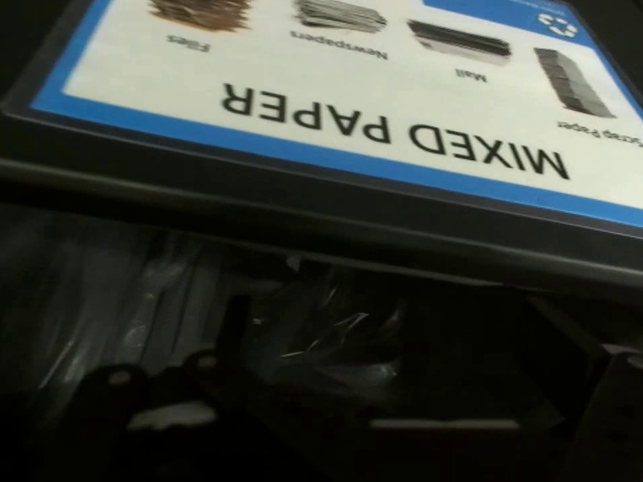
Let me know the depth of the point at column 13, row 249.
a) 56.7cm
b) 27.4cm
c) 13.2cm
b
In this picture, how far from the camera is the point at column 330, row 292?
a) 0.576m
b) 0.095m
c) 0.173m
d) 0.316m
a
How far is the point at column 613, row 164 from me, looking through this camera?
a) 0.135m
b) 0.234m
b
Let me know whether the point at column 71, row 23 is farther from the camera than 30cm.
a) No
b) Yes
a
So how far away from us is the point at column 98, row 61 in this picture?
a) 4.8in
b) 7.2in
b
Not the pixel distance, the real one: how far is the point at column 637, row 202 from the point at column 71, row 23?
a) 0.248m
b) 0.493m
a
